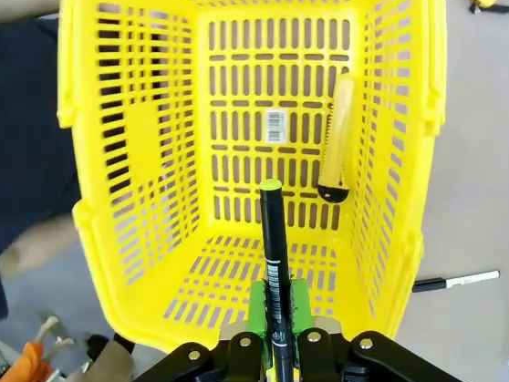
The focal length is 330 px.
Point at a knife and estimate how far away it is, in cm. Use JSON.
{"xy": [337, 134], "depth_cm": 34.3}
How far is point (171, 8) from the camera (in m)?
0.288
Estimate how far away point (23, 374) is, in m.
1.687
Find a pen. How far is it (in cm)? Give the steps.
Position in the image: (274, 235)
Opposite edges: (266, 285), (290, 283)
Apparent size = sqrt((290 - 266)^2 + (285 - 283)^2) = 24 px
Actual size ≈ 1.0 cm
Distance = focal length * actual size / apparent size = 330 * 1.0 / 24 = 13.8 cm
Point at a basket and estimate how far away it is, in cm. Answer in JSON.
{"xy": [397, 116], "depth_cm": 20.9}
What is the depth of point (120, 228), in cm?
28.3
